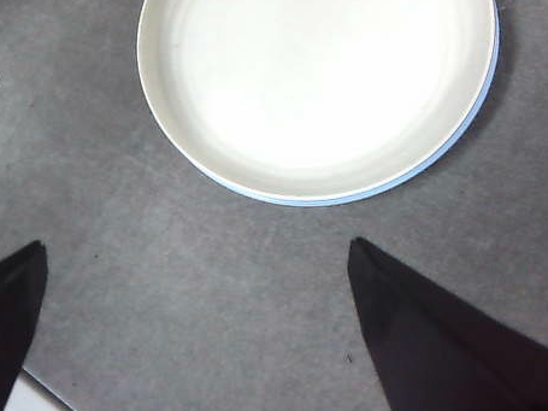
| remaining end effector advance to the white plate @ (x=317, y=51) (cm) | 22.9 |
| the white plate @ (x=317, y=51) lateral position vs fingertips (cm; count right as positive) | +7.4 |
